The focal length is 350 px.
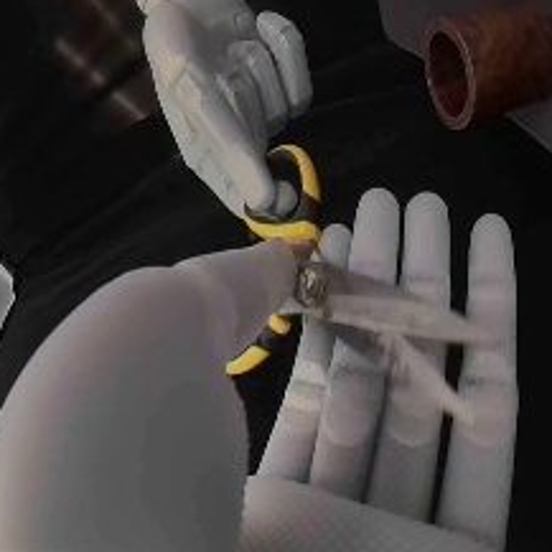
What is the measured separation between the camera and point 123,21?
0.91 m

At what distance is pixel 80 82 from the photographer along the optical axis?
0.99 meters

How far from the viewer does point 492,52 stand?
242 mm

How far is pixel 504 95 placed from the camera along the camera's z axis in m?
0.26

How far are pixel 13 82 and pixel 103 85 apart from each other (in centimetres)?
34.5

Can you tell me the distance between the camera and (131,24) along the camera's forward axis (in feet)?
3.02

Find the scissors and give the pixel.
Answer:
(311, 286)

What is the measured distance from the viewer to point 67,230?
1.30m

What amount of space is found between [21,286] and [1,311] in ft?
0.49

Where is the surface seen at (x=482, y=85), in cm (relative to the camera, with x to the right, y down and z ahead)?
(17.3, -12.9, 25.0)

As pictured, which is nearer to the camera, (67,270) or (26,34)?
(26,34)

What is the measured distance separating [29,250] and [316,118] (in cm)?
130.4

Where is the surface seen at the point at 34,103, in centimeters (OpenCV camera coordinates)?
(-83.7, -51.7, 99.3)

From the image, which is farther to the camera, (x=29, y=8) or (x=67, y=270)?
(x=67, y=270)

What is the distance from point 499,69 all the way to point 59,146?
1.32 m

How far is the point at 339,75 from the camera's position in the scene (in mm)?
1021

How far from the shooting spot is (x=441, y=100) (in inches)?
12.53
